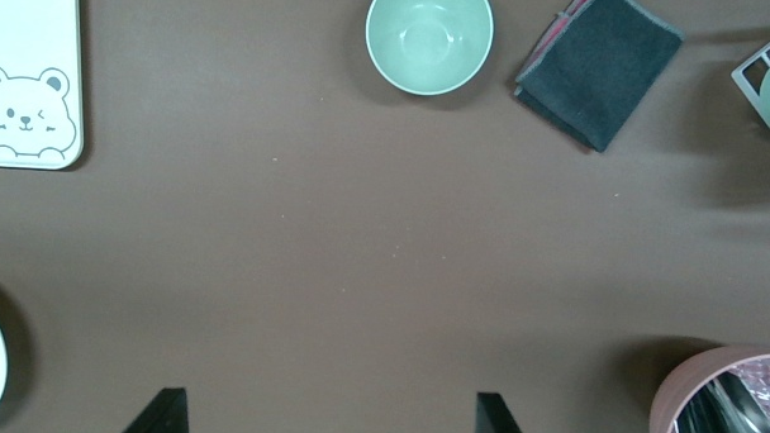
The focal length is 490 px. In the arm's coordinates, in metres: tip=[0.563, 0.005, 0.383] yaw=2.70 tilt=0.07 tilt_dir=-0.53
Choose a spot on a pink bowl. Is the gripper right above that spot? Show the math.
Pink bowl: at (671, 409)
Where the gripper would land: (378, 240)
Gap right in the image: about 0.282 m
Gap up in the image: about -0.153 m
Image right, in the arm's axes = (cos(yaw), sin(yaw)) = (cos(2.70), sin(2.70)) = (-0.904, 0.427)
Image up, in the arm's axes = (-sin(yaw), cos(yaw)) = (-0.427, -0.904)
Move = gap right * image right + gap up * image up = 0.282 * (-0.904, 0.427) + (-0.153) * (-0.427, -0.904) = (-0.190, 0.259) m
Goal = tip + move = (0.563, 0.005) + (-0.190, 0.259) = (0.373, 0.264) m
Length of the move = sqrt((-0.190)^2 + 0.259^2) = 0.321 m
Lined up (within 0.02 m)? 0.321 >= 0.02, so no
